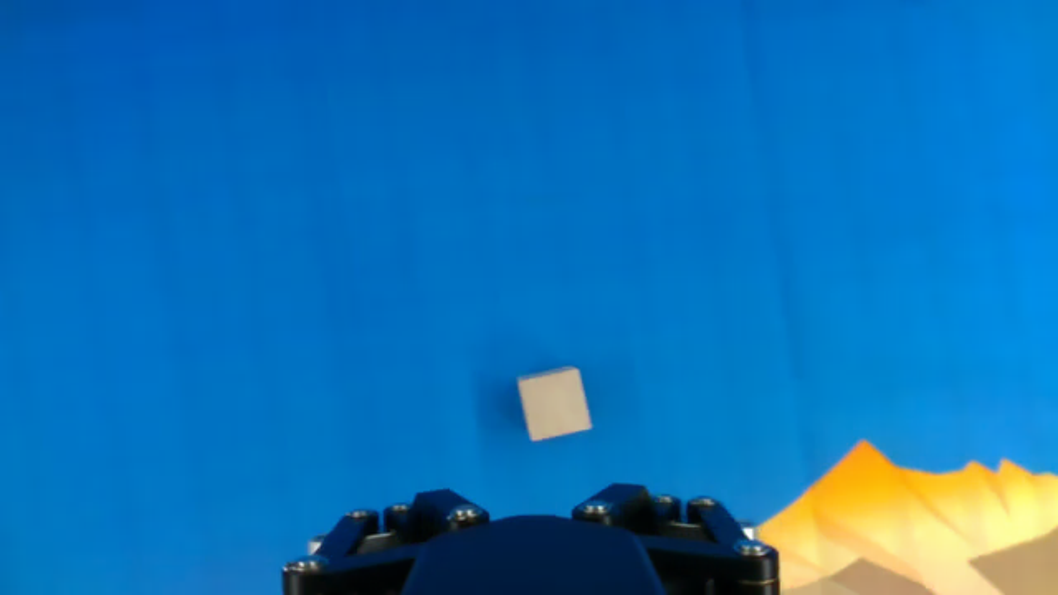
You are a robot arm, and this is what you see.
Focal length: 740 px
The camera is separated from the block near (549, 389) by 381 millimetres.
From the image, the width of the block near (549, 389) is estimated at 31 millimetres.
